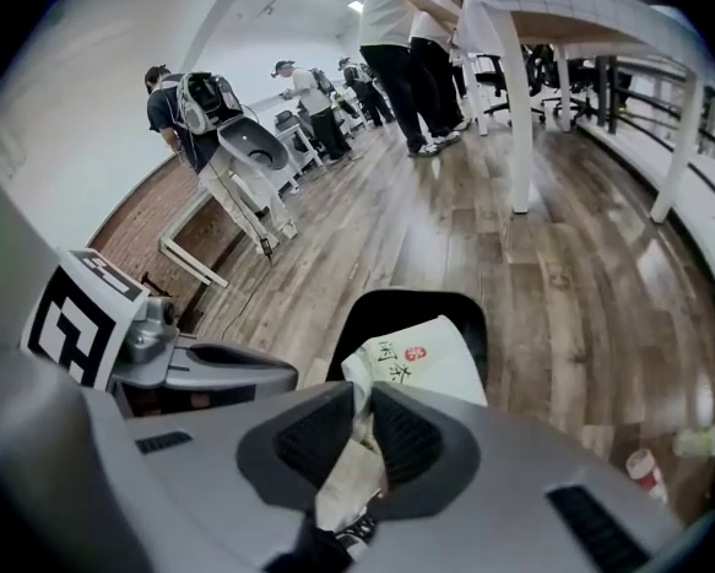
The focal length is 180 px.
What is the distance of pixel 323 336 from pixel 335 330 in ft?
0.189

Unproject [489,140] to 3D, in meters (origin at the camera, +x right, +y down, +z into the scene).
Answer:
(0.939, -1.060, 0.953)

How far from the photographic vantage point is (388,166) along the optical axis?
1377 mm

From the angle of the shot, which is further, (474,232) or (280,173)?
(280,173)

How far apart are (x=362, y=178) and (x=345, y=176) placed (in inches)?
14.15

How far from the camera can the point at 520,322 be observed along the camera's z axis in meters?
0.382

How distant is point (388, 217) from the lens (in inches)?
36.38

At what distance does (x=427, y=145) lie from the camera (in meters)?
1.142

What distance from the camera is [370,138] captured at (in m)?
2.439

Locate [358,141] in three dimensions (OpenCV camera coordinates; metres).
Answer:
(0.003, -2.414, 2.650)

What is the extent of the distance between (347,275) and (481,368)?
2.202ft

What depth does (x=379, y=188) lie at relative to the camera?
1.182 m

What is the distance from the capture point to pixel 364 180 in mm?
1391

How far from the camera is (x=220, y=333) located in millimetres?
1161

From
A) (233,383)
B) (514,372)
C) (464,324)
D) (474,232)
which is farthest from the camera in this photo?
(474,232)

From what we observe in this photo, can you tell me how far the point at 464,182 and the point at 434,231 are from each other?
40.4 cm

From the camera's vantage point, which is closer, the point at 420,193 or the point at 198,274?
the point at 420,193

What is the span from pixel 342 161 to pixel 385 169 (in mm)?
1171

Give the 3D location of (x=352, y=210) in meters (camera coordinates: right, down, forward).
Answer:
(-0.034, -0.498, 1.167)

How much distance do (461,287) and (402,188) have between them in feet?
2.628

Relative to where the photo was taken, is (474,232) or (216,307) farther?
(216,307)

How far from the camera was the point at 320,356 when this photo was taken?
25.28 inches

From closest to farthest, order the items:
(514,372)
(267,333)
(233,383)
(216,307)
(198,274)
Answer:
(233,383)
(514,372)
(267,333)
(216,307)
(198,274)
